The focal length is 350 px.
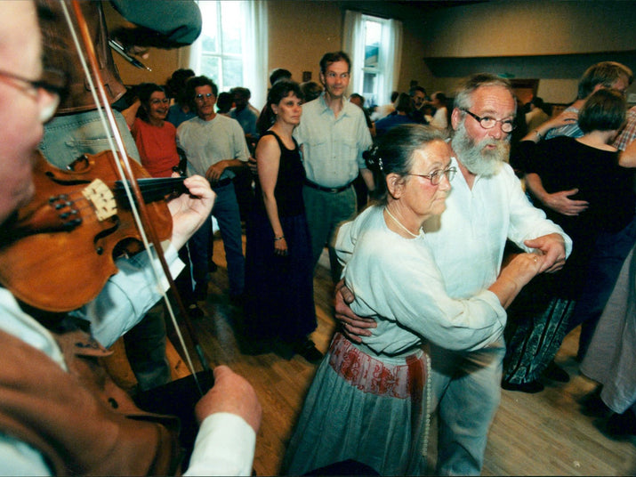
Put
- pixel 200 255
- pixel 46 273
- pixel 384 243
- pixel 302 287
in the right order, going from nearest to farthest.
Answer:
pixel 46 273
pixel 384 243
pixel 302 287
pixel 200 255

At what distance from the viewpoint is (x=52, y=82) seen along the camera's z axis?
45 cm

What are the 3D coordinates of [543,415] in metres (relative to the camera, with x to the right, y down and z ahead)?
(1.37, 1.07, 2.11)

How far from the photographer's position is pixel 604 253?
2.32 meters

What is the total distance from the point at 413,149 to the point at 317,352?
1.78 metres

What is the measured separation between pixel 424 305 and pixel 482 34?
34.8 feet

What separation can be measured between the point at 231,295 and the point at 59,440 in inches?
106

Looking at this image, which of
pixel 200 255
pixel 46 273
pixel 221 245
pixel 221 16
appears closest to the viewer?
pixel 46 273

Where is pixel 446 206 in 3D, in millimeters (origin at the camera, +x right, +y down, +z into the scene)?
(555, -140, 1495)

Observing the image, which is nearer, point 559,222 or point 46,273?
point 46,273

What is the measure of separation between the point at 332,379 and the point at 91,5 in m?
1.65

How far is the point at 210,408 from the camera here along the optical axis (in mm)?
740

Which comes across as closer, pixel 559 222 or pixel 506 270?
pixel 506 270

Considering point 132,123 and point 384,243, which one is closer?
point 384,243

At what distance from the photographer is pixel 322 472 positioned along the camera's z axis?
0.96 metres

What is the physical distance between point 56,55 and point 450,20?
1141 cm

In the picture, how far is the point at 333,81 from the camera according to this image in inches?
111

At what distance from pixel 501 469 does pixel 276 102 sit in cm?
232

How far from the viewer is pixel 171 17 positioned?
1.32 metres

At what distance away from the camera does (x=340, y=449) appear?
1.33 m

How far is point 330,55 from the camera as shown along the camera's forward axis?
294 cm

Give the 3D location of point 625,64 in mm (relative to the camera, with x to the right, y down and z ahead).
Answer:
(6529, -3688, 7347)

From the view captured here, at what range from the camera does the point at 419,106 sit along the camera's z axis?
6.51 m
